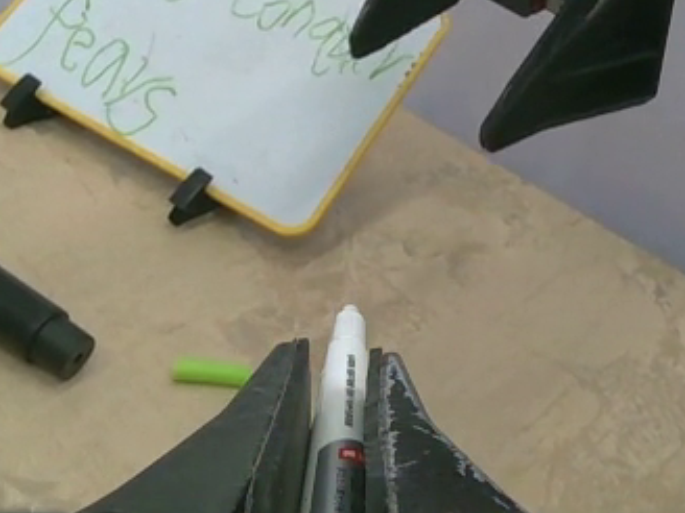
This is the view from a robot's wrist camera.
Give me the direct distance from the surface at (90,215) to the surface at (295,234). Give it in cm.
About 13.3 cm.
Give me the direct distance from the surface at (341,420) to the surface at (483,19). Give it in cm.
About 69.9 cm.
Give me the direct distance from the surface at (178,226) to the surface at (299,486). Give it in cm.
About 44.6 cm.
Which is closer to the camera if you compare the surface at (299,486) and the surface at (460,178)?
It looks like the surface at (299,486) is nearer.
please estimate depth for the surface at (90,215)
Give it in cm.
Close to 53.4 cm.
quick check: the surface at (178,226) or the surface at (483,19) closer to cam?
Looks like the surface at (178,226).
